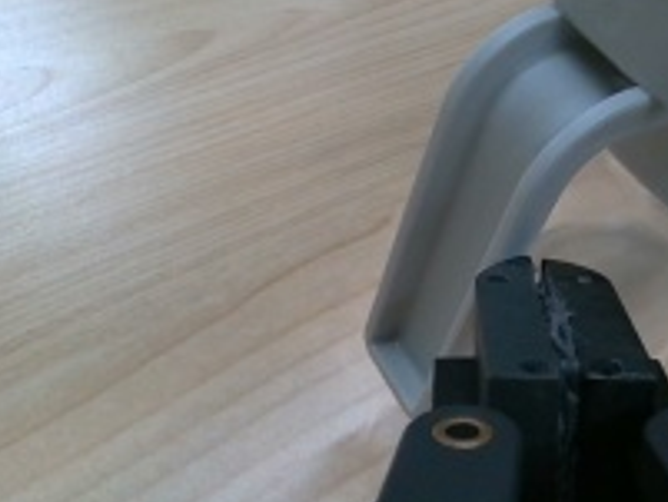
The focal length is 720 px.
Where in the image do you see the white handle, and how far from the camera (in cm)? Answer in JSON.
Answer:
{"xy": [493, 181], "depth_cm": 11.7}

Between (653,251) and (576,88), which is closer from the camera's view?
(576,88)

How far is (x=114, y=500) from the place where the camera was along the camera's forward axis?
141 mm

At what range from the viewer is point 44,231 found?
7.26 inches

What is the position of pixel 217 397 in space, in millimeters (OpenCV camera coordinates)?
(-24, 31, 158)

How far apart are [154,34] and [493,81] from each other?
0.158 metres

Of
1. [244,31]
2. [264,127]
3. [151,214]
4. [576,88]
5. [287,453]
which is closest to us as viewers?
[576,88]

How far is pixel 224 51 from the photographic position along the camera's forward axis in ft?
0.795

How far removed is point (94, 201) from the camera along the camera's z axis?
0.632 ft

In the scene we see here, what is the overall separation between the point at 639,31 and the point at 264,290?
0.110 m

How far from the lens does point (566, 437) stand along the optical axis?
76mm

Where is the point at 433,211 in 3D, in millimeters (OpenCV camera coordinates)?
(19, -7, 133)

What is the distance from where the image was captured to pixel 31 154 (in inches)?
7.91

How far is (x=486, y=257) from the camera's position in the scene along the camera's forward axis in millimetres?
112

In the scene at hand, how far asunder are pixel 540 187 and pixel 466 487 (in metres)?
0.050

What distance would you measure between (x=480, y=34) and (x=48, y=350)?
0.615ft

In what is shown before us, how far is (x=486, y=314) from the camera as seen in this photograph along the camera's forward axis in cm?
9.0

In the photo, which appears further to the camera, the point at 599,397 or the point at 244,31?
the point at 244,31
